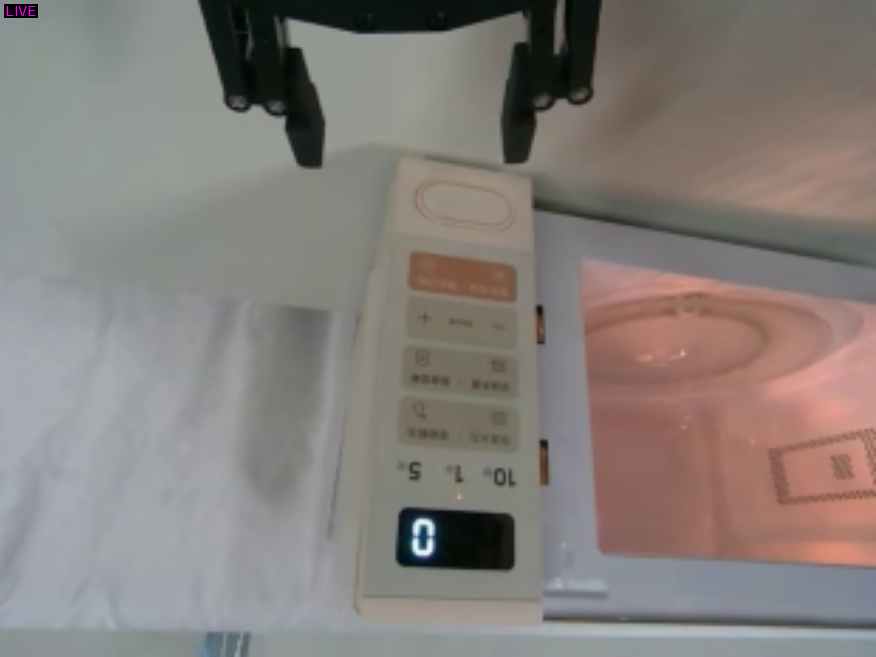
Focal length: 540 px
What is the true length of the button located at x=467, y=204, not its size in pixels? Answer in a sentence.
It's 5.8 centimetres long.
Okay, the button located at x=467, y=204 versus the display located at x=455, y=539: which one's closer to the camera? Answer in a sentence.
I'd say the display.
